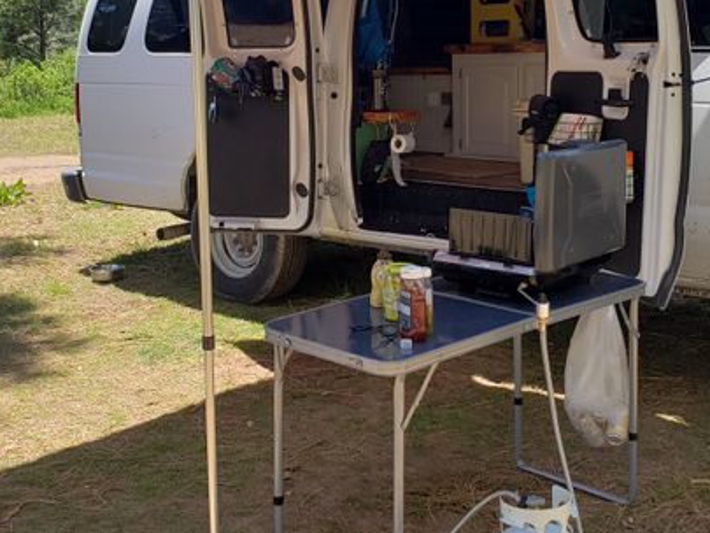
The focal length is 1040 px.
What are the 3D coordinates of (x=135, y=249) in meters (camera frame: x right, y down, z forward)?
(-1.66, -0.13, 7.95)

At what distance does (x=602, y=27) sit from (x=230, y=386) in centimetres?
235

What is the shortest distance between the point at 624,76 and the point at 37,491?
2761mm

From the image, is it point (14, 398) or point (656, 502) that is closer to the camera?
point (656, 502)

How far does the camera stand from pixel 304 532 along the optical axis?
357 centimetres

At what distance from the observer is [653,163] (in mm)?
3911

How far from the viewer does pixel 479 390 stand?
4.84 meters

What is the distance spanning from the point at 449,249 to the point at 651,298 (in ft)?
2.98

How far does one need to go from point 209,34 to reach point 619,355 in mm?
2834

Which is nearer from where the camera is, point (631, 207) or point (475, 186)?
point (631, 207)

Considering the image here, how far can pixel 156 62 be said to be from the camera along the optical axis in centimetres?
629

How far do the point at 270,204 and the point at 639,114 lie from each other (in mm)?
2153

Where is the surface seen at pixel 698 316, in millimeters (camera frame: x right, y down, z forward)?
(1896, 272, 5747)

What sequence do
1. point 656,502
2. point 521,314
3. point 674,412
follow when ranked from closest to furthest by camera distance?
point 521,314 < point 656,502 < point 674,412

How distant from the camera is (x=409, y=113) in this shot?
5746 millimetres

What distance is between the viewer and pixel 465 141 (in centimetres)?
646

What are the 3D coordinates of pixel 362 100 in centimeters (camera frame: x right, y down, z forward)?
(4, -90, 557)

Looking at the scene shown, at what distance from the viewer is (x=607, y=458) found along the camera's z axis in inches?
160

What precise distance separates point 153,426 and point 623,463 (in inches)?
76.3

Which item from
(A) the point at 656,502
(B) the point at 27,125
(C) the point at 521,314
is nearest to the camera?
(C) the point at 521,314

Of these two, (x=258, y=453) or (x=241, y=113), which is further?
(x=241, y=113)

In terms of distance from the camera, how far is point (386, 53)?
18.9 ft

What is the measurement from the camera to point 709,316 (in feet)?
18.8
